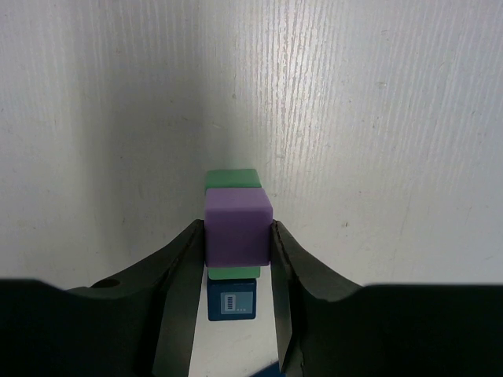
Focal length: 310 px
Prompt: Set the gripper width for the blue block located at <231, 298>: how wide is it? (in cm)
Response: around 2.9cm

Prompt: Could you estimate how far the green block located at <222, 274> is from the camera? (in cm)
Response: around 17.8cm

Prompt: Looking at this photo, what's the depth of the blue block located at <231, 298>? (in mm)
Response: around 184mm

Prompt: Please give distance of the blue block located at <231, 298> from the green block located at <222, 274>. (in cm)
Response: around 1.8cm

